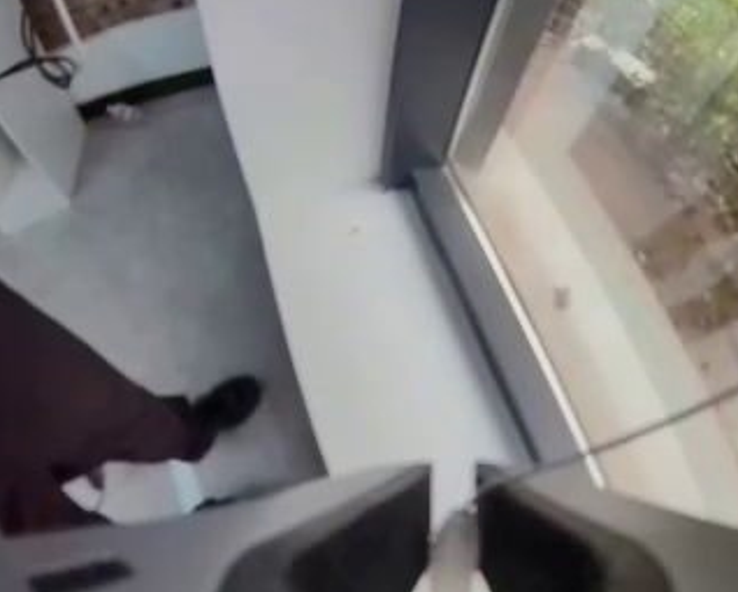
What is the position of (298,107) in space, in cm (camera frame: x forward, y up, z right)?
(50.1, 28.1, -11.5)

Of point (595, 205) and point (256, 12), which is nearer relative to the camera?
point (256, 12)

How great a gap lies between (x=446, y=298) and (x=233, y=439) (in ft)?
2.202

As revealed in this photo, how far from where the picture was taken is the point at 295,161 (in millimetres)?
598

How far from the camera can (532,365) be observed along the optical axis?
504 millimetres

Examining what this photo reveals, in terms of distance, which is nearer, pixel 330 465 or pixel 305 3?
pixel 305 3

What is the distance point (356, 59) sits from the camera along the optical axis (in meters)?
0.450

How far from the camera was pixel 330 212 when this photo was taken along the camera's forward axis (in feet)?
2.224

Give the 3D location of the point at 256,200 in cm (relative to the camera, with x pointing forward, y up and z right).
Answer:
(65.3, 17.6, -21.4)

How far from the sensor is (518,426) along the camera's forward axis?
1.631ft

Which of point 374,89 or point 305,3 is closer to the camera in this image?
point 305,3

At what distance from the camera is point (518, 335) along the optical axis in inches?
20.62

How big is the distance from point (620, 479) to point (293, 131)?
760 millimetres

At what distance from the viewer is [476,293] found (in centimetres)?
55.5

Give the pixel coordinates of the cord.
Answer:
[702, 405]

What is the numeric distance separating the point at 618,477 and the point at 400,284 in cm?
48.9

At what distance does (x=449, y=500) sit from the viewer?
18.64 inches

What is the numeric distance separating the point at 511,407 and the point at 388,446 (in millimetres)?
203
